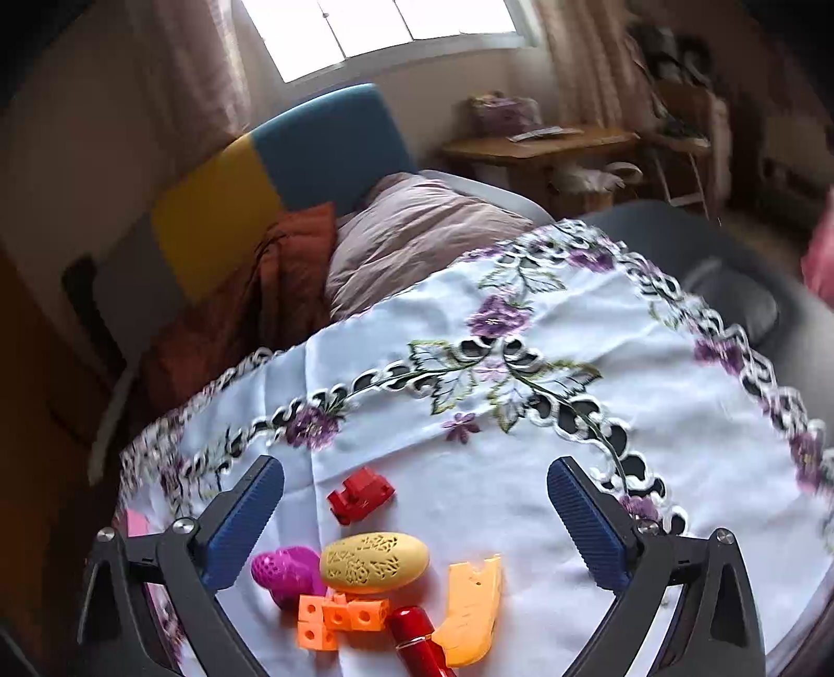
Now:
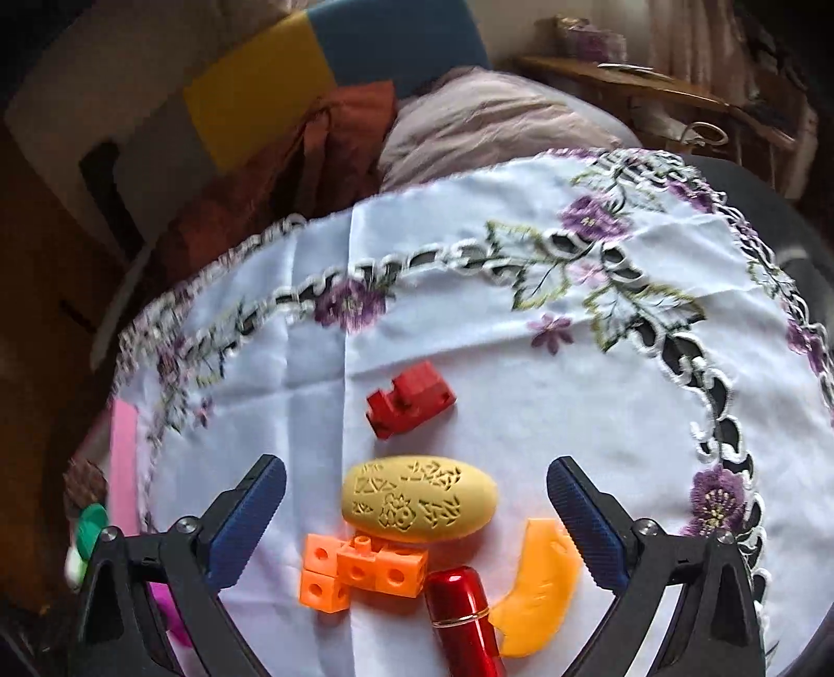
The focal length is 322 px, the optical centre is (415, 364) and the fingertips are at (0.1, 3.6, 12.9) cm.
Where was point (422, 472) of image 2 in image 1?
[370, 543]
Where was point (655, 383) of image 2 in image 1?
[553, 446]
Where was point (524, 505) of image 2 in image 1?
[452, 558]
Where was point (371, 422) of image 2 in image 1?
[335, 514]
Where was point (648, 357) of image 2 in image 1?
[545, 427]
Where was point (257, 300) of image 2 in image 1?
[240, 428]
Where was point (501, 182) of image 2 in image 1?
[421, 300]
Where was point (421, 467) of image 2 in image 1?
[370, 539]
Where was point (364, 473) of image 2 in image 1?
[332, 549]
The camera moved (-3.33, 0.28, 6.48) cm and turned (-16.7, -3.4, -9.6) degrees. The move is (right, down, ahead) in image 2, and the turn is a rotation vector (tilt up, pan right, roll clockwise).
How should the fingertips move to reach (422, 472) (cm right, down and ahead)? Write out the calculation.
Match in image 1: (370, 543)
Lens distortion: too large to triangulate
Depth by eye ~ 13.7 cm
Right of the camera ~ 0.3 cm
Down from the camera ~ 4.8 cm
Offset = (right, down, depth) - fingertips = (0.3, 4.8, 13.7) - (0.1, 3.6, 12.9) = (0.2, 1.2, 0.8) cm
Would closing now pinch that exact spot? maybe
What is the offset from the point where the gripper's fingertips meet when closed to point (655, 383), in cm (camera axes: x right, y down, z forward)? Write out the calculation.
Match in image 1: (553, 446)
Lens distortion: too large to triangulate
Depth by eye ~ 14.4 cm
Right of the camera ~ 13.6 cm
Down from the camera ~ 1.1 cm
Offset = (right, down, depth) - fingertips = (13.6, 1.1, 14.4) - (0.1, 3.6, 12.9) = (13.5, -2.5, 1.5) cm
Would closing now pinch that exact spot? no
